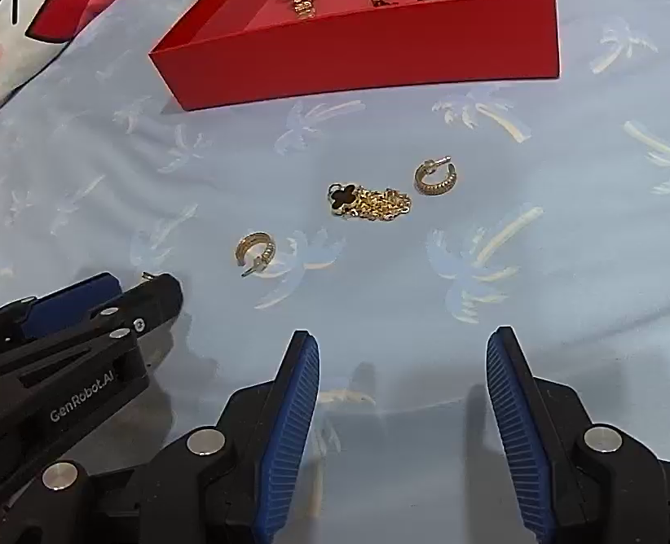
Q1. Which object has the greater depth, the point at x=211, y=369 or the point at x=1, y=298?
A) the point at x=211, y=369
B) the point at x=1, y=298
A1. B)

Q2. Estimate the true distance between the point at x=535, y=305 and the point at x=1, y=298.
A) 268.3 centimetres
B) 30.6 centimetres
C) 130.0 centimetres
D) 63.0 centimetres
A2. B)

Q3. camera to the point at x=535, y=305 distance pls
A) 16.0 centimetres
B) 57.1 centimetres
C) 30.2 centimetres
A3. A)

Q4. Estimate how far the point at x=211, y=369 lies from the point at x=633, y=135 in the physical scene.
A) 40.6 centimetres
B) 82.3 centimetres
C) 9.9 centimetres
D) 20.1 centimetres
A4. D)

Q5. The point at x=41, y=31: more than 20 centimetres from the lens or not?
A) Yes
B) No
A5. A)

